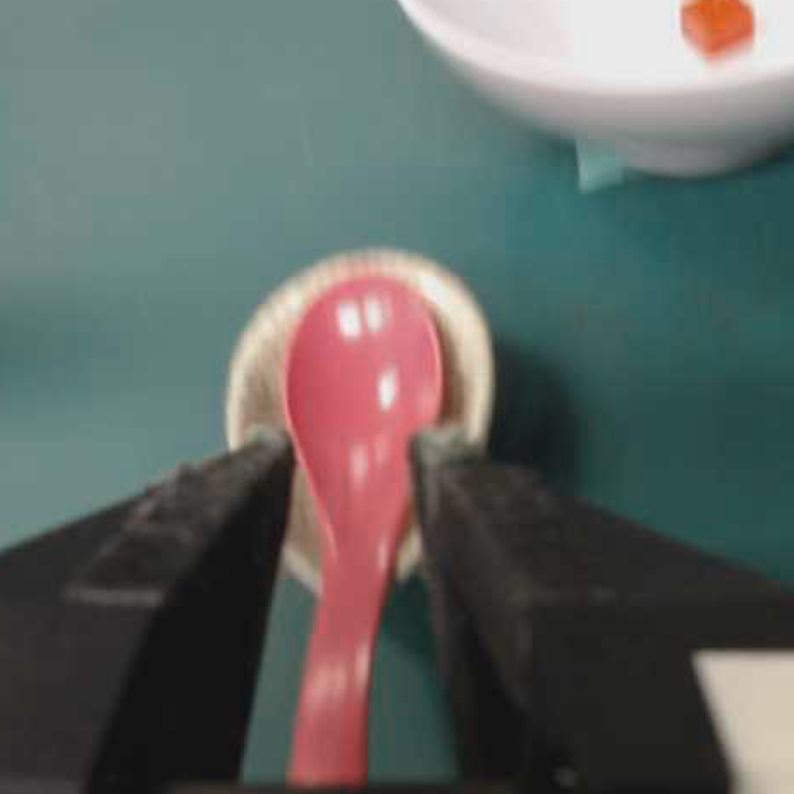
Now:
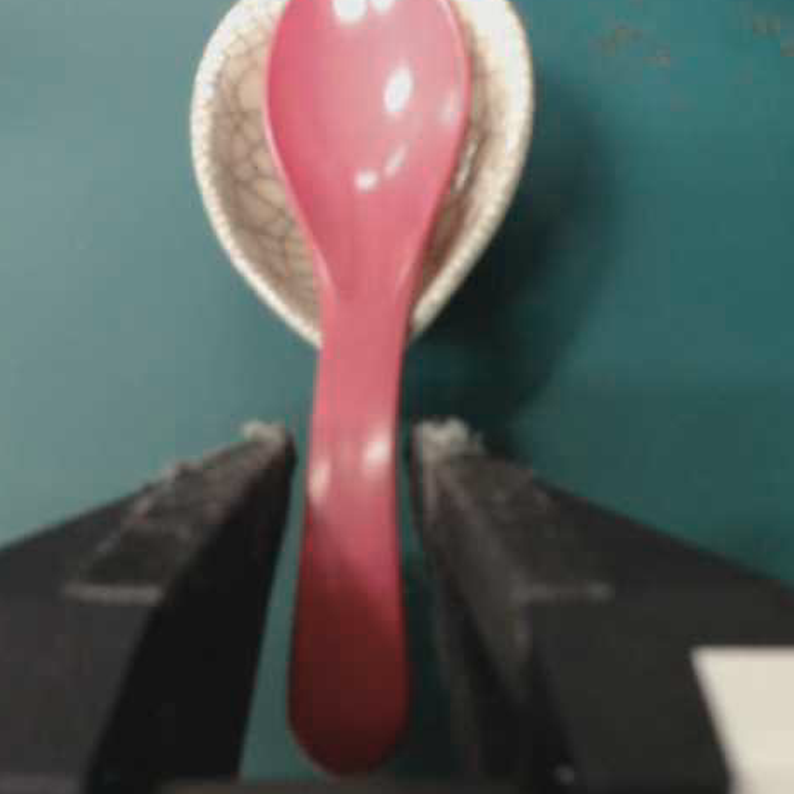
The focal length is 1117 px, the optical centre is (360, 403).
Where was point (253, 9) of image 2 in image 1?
[275, 313]
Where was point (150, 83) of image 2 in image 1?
[204, 360]
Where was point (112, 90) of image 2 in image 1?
[175, 367]
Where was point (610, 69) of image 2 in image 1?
[576, 339]
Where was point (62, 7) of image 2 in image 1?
[137, 297]
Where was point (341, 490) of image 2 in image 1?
[322, 732]
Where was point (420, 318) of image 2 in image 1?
[399, 576]
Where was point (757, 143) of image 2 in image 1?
[697, 402]
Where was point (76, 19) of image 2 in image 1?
[148, 307]
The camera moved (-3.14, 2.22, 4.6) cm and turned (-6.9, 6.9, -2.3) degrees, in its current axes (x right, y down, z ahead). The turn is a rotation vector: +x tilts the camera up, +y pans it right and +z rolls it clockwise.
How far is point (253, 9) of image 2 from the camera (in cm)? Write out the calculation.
Same point in image 1: (275, 313)
Lens distortion: small
With the camera's turn undone = (275, 313) rotated by (6.9, -6.9, 2.3) degrees = (142, 167)
Parallax in y = 167 - 9 = 158 px
Pixels from centre = 167 - 403 = -236 px
Depth = (focal length * move down - pixels from centre * move ahead) / parallax = (1117 * 2.22 - (-236) * 4.6) / 158 = (2479.74 - (-1085.6)) / 158 = 3565.34 / 158 = 22.6 cm
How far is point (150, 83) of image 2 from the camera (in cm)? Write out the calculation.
Same point in image 1: (204, 360)
Lens distortion: small
With the camera's turn undone = (204, 360) rotated by (6.9, -6.9, 2.3) degrees = (66, 212)
Parallax in y = 212 - 83 = 129 px
Pixels from centre = 212 - 403 = -191 px
Depth = (focal length * move down - pixels from centre * move ahead) / parallax = (1117 * 2.22 - (-191) * 4.6) / 129 = (2479.74 - (-878.6)) / 129 = 3358.34 / 129 = 26.0 cm
